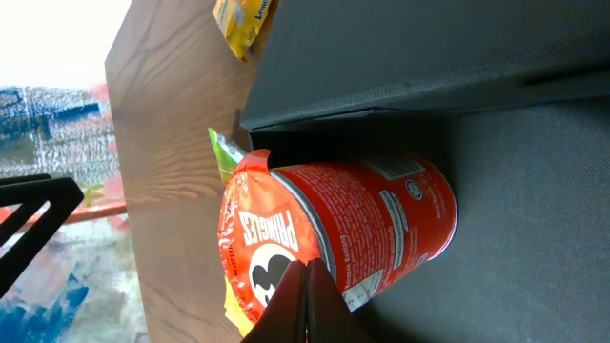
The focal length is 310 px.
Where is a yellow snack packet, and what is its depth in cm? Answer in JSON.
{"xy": [246, 17], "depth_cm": 25.0}
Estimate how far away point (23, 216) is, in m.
0.221
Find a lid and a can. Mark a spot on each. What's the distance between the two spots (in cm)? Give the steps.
Lid: pixel (268, 237), depth ≈ 11.8 cm
Can: pixel (358, 213), depth ≈ 11.3 cm
Offset in the image plane ≈ 3.5 cm
Depth offset = 11.8 - 11.3 = 0.5 cm
Total distance = sqrt(offset in the image plane^2 + depth offset^2) = sqrt(3.5^2 + 0.5^2) = 3.5 cm
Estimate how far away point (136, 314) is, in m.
0.955
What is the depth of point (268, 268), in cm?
12.0
